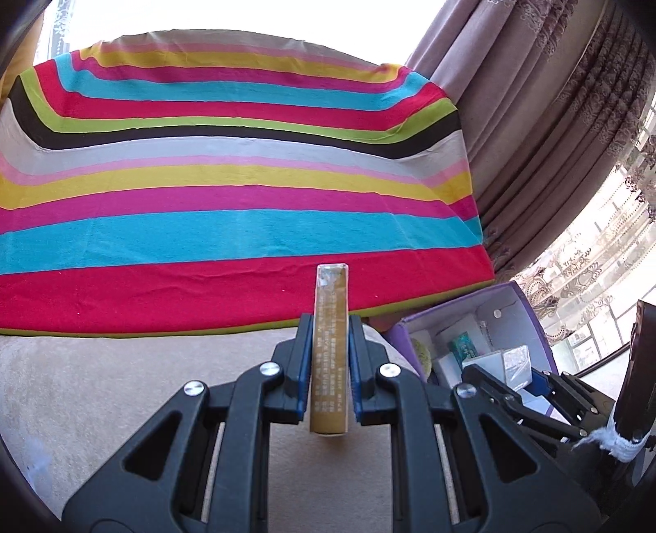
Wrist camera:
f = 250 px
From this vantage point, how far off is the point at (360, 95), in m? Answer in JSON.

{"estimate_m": 0.477}

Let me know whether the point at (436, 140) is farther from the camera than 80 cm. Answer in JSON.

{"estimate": false}

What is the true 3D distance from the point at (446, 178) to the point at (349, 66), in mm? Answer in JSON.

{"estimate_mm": 342}

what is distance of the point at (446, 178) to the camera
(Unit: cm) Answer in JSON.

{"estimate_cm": 43.5}

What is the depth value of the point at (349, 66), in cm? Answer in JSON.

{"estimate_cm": 46.3}

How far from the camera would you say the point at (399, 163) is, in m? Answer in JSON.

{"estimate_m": 0.414}

